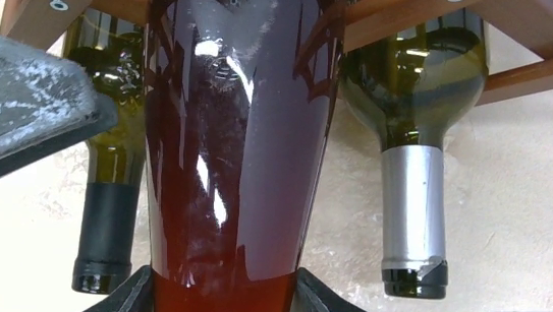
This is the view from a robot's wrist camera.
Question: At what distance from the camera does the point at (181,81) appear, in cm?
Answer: The point at (181,81) is at a depth of 11.4 cm.

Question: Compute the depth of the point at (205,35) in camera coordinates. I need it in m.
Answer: Seen from the camera, the point at (205,35) lies at a depth of 0.112 m.

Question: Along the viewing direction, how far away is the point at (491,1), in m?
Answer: The depth of the point at (491,1) is 0.174 m.

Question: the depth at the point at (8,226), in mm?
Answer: From where the picture was taken, the point at (8,226) is about 311 mm away.

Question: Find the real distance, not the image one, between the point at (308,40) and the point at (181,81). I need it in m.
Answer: The direct distance between the point at (308,40) and the point at (181,81) works out to 0.035 m.

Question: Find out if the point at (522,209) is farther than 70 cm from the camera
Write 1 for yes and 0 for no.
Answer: 0

